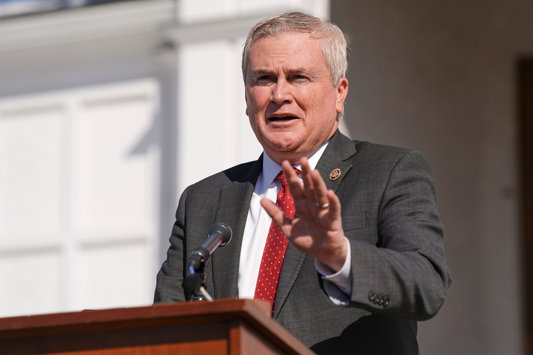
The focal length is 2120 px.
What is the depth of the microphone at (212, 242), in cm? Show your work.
Edges: (228, 225), (188, 268)
Real span across the line of sight ≈ 9.3 cm
Apparent span = √((228 − 188)² + (268 − 225)²) = 59 px
Depth = focal length × real span ÷ apparent span = 2120 × 9.3 ÷ 59 = 334.2 cm
